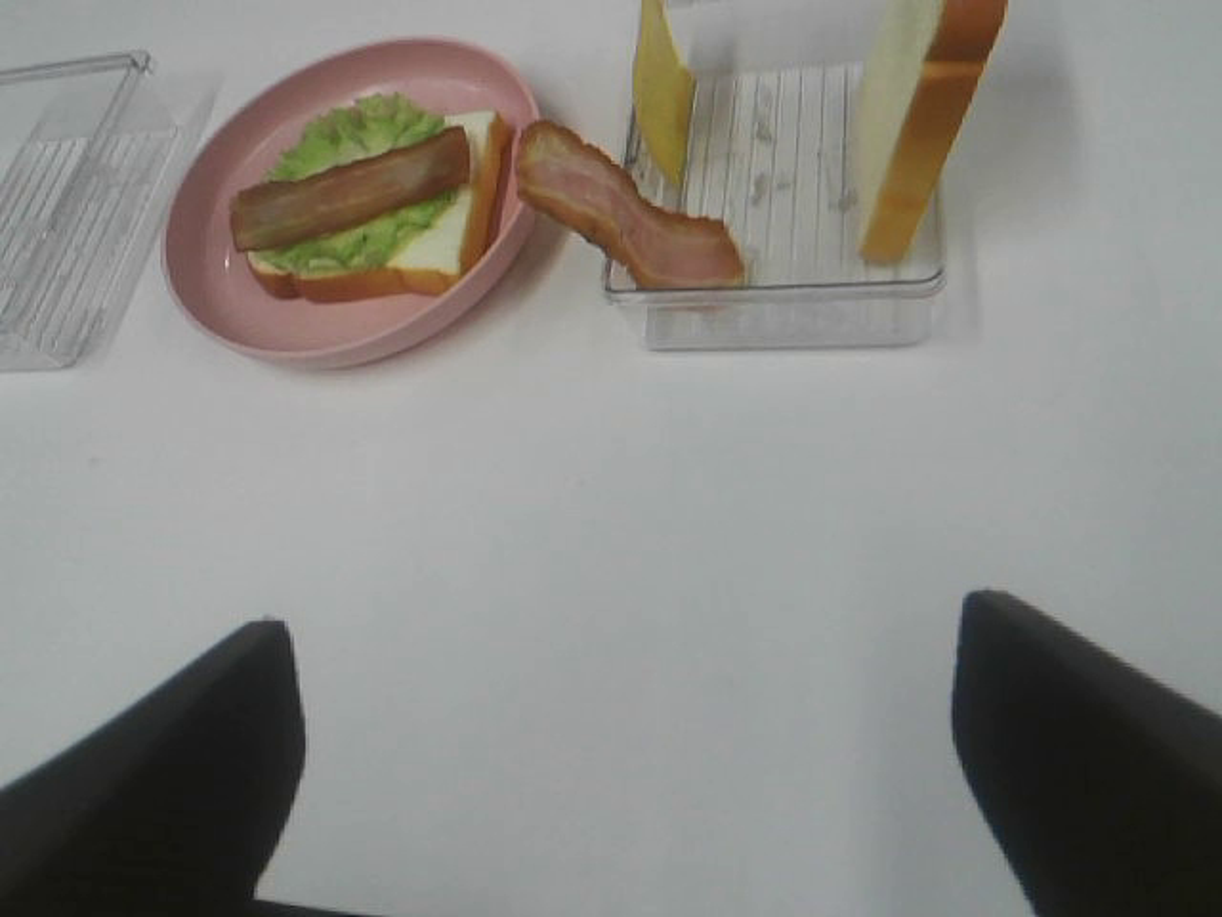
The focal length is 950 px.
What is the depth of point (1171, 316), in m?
0.373
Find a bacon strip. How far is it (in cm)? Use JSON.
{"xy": [273, 214], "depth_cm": 46.8}
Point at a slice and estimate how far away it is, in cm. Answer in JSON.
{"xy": [930, 42], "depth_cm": 31.8}
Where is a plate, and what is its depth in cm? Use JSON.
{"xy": [447, 75], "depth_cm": 52.4}
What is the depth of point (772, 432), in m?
0.389
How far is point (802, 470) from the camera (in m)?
0.378
